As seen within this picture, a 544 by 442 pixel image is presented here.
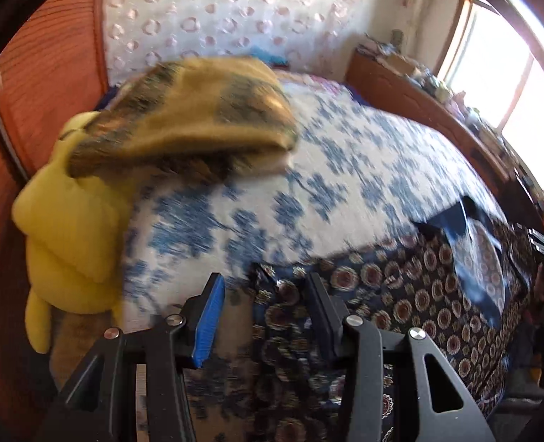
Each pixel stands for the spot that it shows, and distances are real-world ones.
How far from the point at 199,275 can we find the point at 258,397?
79mm

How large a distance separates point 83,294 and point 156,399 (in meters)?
0.270

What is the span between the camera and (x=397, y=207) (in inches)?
7.99

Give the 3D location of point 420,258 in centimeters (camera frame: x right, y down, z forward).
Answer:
(10.7, 2.6, 13.0)

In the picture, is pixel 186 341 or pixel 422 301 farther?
pixel 422 301

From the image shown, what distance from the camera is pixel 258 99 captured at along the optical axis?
165 mm

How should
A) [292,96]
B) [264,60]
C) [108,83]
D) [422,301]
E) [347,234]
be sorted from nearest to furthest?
[422,301] → [347,234] → [292,96] → [108,83] → [264,60]

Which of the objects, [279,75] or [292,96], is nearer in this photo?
[292,96]

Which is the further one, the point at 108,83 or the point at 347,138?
the point at 108,83

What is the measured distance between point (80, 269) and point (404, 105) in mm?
2084

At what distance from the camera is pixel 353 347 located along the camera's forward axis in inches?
2.49

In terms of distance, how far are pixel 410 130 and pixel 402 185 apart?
0.234 meters

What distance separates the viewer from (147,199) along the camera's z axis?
14.7cm

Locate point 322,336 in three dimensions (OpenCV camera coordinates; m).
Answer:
(0.019, 0.043, 0.074)

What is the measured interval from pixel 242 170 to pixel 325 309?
4.74 inches

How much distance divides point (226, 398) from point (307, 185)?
173 mm

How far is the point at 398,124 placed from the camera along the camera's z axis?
0.356m

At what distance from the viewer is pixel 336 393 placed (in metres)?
0.073

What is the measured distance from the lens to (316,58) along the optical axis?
5.620 feet

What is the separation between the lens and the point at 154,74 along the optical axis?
0.172 metres

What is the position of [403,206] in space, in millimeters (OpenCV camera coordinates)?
(142, -16, 206)

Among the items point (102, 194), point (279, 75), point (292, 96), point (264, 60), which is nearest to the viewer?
point (102, 194)

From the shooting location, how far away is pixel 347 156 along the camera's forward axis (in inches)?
9.25
